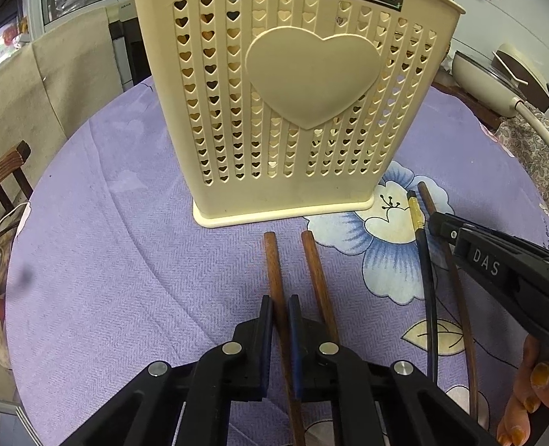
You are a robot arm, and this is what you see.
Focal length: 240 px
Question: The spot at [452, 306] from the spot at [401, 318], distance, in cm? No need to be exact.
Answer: 5

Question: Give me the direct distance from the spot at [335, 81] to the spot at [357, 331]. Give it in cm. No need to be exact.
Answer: 13

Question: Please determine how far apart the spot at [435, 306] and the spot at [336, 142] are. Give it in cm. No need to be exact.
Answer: 12

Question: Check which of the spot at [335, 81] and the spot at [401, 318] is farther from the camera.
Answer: spot at [401, 318]

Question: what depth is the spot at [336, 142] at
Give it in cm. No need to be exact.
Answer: 12

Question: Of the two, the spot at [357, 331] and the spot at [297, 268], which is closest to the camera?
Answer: spot at [357, 331]

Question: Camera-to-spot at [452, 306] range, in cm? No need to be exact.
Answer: 13

